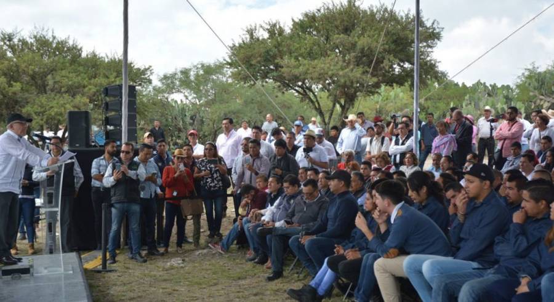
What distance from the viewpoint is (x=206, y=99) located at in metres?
42.9

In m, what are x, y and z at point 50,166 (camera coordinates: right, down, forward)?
(-2.36, 0.16, 7.75)

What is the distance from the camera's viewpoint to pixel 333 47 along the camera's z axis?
103 feet

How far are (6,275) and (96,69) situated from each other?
2886 cm

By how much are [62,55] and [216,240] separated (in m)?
26.5

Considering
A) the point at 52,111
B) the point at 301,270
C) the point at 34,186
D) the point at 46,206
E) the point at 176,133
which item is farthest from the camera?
the point at 176,133

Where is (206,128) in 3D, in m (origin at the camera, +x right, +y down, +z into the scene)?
(-3.70, -1.16, 39.22)

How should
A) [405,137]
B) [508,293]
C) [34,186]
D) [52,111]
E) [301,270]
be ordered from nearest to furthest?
[508,293] < [301,270] < [34,186] < [405,137] < [52,111]

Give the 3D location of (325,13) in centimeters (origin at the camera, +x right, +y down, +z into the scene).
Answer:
(207, -579, 3150)

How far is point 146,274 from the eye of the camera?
32.4ft

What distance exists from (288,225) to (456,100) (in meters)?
64.0

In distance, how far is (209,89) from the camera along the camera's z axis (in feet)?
142

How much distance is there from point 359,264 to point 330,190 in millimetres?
1624

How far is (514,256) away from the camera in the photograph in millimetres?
5555

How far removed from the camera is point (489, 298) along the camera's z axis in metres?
5.41

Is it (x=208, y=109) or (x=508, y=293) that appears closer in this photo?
(x=508, y=293)

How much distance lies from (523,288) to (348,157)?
22.5 ft

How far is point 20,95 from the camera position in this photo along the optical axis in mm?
33438

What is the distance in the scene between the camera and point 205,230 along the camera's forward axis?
1396 cm

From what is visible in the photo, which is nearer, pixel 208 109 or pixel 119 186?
pixel 119 186

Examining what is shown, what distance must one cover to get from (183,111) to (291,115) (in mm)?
6429

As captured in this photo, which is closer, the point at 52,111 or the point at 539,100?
the point at 52,111

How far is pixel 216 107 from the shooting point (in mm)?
40188
